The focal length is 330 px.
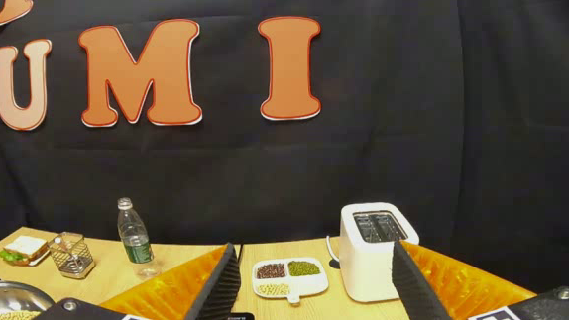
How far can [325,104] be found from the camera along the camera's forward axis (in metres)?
0.882

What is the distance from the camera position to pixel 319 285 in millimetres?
615

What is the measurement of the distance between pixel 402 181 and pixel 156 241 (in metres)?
0.804

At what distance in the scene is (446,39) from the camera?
2.917 ft

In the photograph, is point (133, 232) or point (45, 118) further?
point (45, 118)

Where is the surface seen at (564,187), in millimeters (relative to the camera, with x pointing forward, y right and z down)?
(614, 755, 132)

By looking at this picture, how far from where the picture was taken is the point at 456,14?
876 millimetres

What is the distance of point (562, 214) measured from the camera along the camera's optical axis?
61.8cm

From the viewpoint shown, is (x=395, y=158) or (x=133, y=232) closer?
(x=133, y=232)

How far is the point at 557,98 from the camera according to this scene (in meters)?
0.610

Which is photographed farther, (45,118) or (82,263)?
(45,118)

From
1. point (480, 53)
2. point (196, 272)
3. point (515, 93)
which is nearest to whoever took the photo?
point (196, 272)

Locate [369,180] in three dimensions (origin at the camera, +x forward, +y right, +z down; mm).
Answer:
(951, 258, 78)

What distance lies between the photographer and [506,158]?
2.663ft

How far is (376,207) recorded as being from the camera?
645 millimetres

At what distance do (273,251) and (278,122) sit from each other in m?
0.400

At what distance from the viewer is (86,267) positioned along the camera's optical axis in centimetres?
66.3

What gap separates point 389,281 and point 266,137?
1.779ft

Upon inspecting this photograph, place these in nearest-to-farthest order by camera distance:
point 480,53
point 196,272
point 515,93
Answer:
point 196,272 → point 515,93 → point 480,53

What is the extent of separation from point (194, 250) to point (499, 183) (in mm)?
952

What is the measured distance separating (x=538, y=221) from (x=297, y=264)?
27.79 inches

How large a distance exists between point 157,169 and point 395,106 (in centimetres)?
73.7

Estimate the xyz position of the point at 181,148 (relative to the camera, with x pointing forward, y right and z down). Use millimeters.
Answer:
(853, -286, -30)
